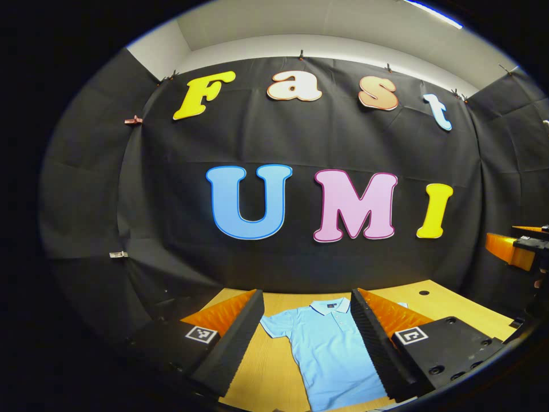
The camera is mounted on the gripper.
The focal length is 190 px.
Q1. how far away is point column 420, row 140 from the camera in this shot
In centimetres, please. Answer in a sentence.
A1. Its depth is about 59.3 cm.

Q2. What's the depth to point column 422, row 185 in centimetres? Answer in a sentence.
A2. It's roughly 61.1 cm from the lens.

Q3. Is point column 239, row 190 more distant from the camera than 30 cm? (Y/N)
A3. Y

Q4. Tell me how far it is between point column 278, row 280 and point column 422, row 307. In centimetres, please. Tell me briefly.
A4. 65.0 cm

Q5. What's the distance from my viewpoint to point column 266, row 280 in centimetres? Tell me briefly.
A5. Around 77.1 cm.

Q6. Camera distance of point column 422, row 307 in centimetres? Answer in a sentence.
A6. Its depth is about 44.6 cm.

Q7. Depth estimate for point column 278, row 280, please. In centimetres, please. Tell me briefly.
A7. Roughly 76.4 cm from the viewpoint.

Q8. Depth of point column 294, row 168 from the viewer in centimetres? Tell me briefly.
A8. 68.0 cm or so.

